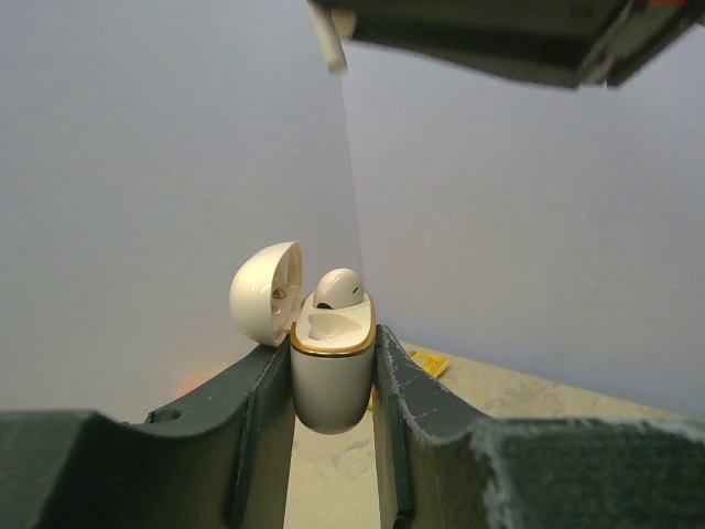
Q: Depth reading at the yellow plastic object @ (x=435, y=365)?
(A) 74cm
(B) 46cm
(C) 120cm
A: (A)
